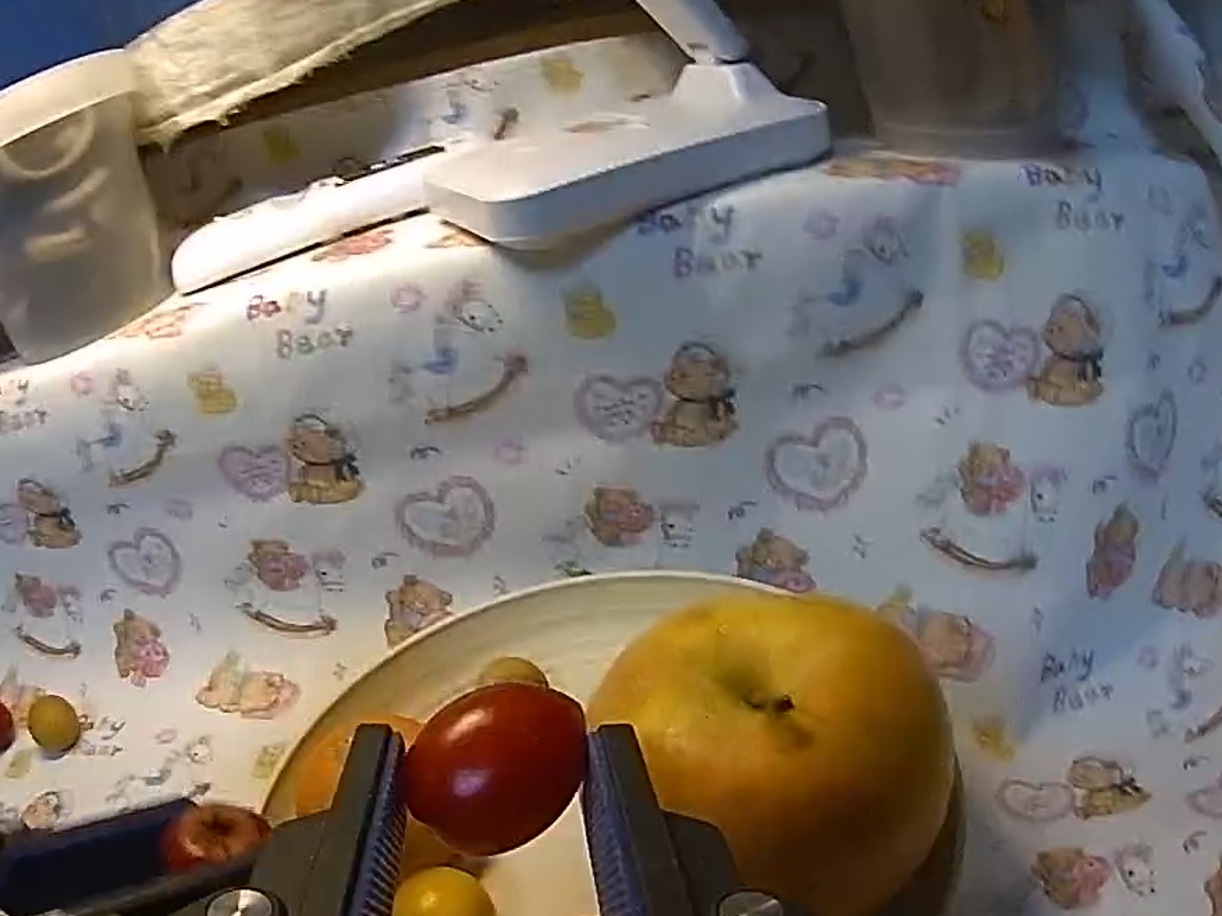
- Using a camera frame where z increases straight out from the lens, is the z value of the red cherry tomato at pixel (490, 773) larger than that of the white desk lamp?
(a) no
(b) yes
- (a)
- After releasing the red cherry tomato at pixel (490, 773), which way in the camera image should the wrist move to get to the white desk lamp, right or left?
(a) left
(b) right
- (b)
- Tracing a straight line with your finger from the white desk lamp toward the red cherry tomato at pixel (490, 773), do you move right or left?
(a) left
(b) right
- (a)
